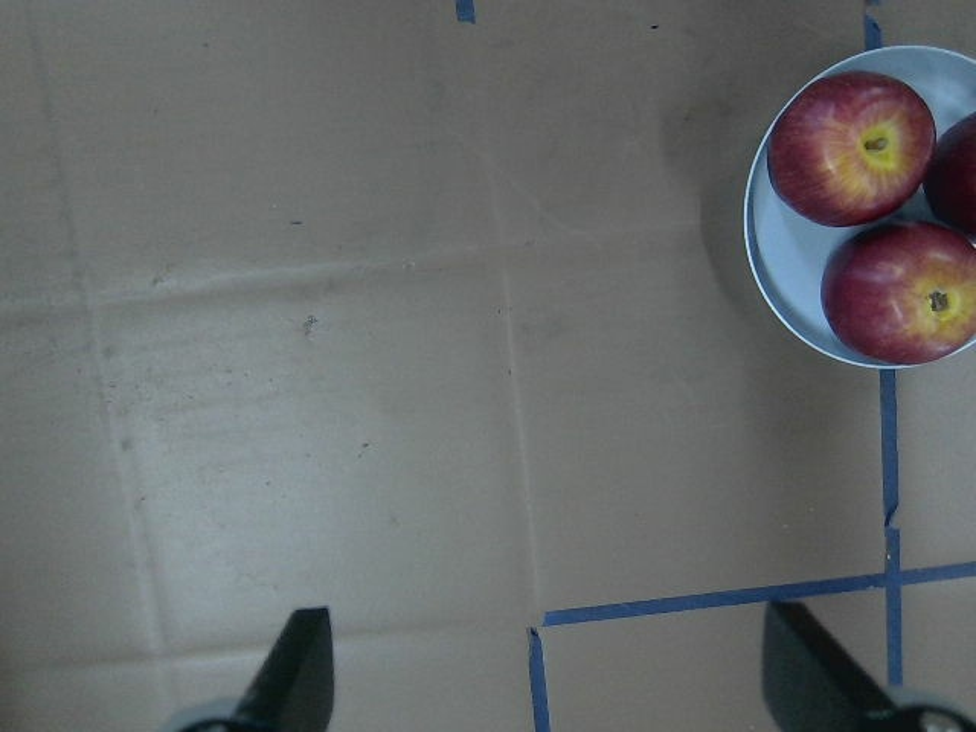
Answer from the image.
Question: Next target the apple at (851, 144): what gripper-frame move gets the fingertips there in cm? Positive means right and down and forward.
Answer: [16.5, -14.8, 20.8]

Question: How far across, left or right, is the plate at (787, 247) from the jaws in cm? Positive means right.
Answer: 16.1

Question: Distance from the jaw tips to the plate along the approach axis in cm?
Answer: 27.2

